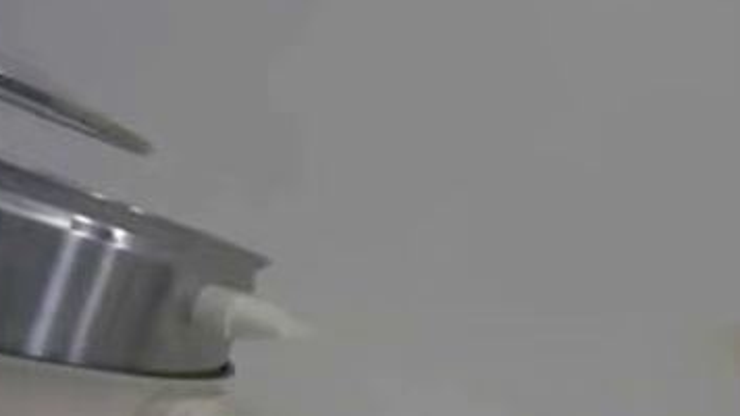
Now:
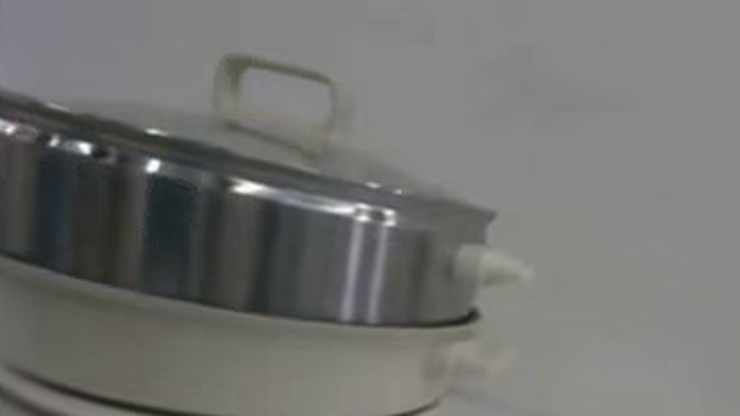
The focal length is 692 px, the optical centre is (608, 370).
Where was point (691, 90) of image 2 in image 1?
[521, 186]
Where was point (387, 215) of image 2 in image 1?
[117, 235]
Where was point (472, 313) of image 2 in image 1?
[225, 366]
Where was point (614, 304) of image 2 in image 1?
[419, 391]
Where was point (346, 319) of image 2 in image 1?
[33, 353]
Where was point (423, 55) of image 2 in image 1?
[242, 105]
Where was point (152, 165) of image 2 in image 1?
out of view
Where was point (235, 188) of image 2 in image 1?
out of view
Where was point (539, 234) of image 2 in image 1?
[346, 308]
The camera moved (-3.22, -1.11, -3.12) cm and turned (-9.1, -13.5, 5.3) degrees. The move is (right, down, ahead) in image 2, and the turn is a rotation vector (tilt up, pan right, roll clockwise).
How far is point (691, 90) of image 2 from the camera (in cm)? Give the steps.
Match in image 1: (521, 186)
Lens distortion: small
With the camera's turn undone = (521, 186) rotated by (9.1, 13.5, -5.3) degrees = (662, 65)
Disparity in x = 662 - 691 = -29 px
Pixels from centre = 662 - 608 = 54 px
Depth = (focal length * move right - pixels from centre * move ahead) / disparity = (692 * (-3.22) - 54 * (-3.12)) / (-29) = (-2228.24 - (-168.48)) / (-29) = -2059.76 / (-29) = 71.0 cm
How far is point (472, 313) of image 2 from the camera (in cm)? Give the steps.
Match in image 1: (225, 366)
Lens distortion: small
With the camera's turn undone = (225, 366) rotated by (9.1, 13.5, -5.3) degrees = (410, 286)
Disparity in x = 410 - 472 = -62 px
Pixels from centre = 410 - 608 = -198 px
Depth = (focal length * move right - pixels from centre * move ahead) / disparity = (692 * (-3.22) - (-198) * (-3.12)) / (-62) = (-2228.24 - 617.76) / (-62) = -2846 / (-62) = 45.9 cm
